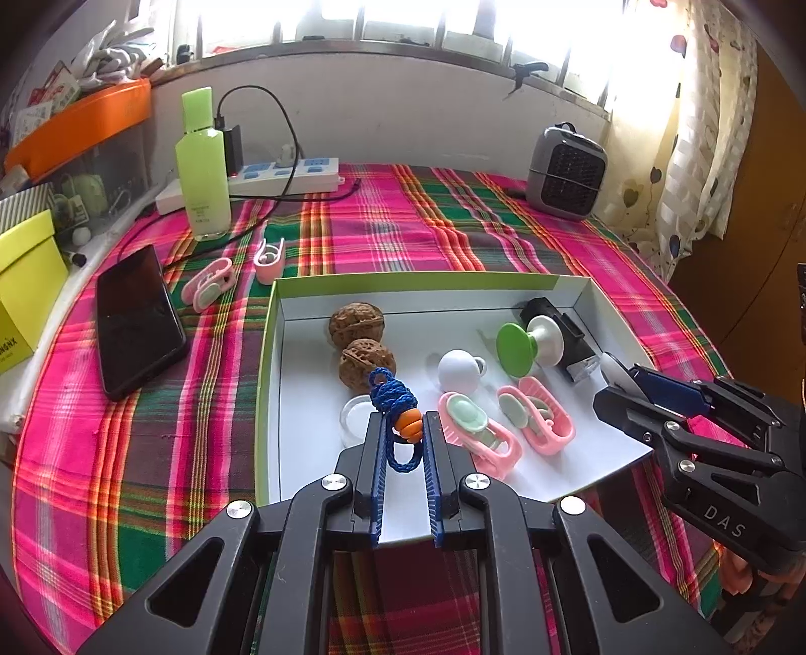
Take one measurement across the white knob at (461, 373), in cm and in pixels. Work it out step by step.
Actual size ≈ 2.5 cm
Opposite edges: (437, 364), (479, 381)
Size in pixels = √((479 − 437)² + (381 − 364)²) = 45 px
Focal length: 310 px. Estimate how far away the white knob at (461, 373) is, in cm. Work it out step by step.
Depth = focal length × actual size / size in pixels = 310 × 2.5 / 45 = 17.2 cm
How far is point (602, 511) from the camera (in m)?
0.133
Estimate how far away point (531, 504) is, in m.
0.072
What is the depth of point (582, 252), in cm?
33.2
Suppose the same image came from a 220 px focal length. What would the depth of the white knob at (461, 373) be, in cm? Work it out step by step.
Depth = focal length × actual size / size in pixels = 220 × 2.5 / 45 = 12.2 cm
